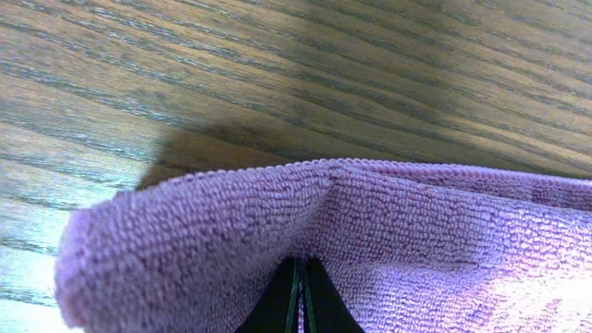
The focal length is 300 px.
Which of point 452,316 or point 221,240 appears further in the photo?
point 452,316

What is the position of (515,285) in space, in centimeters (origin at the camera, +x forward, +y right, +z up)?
(10.6, 7.8, -4.2)

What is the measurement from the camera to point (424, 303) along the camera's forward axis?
103mm

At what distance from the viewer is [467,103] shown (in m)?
0.106

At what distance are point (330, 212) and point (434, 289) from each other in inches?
1.90

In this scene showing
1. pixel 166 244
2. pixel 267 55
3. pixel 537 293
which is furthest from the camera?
pixel 537 293

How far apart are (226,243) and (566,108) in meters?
0.135

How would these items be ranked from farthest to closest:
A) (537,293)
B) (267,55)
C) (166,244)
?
1. (537,293)
2. (267,55)
3. (166,244)

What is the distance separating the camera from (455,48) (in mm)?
103

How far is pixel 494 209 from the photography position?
96mm

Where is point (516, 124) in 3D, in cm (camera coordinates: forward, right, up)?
(11.2, 8.2, 1.6)

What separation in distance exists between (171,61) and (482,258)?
0.116 meters

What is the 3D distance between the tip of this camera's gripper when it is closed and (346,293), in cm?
1.8

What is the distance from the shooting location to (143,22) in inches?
3.27

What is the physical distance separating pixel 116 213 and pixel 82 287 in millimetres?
17

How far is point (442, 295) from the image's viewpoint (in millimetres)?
103

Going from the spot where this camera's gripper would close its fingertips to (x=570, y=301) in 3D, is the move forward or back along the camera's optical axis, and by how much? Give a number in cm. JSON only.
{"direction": "forward", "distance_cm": 2.4}

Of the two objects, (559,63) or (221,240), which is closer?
(221,240)

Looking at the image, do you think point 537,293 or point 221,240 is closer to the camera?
point 221,240

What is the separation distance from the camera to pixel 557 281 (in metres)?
0.108

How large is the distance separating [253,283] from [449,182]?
0.071 metres

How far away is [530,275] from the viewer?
0.340ft

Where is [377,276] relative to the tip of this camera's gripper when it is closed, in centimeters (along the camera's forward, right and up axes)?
(0.3, 2.7, -0.2)

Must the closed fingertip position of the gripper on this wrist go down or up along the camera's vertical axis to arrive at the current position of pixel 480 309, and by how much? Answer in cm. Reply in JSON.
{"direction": "down", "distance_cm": 1.8}

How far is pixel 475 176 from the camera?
10.2 cm

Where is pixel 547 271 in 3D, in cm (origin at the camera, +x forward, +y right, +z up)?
(10.4, 8.7, -3.6)
